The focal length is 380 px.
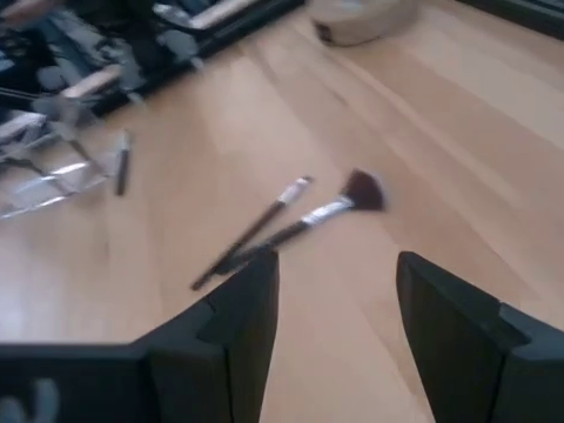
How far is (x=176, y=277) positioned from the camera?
337mm

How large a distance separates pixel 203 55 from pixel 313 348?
49.6 centimetres

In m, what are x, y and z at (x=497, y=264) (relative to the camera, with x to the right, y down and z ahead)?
(0.140, 0.035, 0.240)

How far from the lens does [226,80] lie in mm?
530

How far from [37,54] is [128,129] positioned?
152.6 centimetres

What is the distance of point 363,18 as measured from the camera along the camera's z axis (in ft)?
1.444

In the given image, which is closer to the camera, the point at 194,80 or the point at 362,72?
the point at 362,72

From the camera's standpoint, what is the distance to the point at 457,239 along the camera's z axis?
0.856 feet

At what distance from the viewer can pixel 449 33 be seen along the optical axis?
0.410 metres

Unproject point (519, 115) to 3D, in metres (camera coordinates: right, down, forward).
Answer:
(0.197, -0.080, 0.306)

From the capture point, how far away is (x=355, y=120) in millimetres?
379

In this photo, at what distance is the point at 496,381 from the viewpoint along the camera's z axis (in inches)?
2.38

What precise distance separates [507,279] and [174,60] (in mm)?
539

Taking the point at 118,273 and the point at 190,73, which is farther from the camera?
the point at 190,73

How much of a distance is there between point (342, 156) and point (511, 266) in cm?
17.1

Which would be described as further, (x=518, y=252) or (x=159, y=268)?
(x=159, y=268)

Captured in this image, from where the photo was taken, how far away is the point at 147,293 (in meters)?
0.339

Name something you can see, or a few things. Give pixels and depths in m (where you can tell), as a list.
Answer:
- fan brush [334, 209]: 0.316 m
- transparent cup [40, 186]
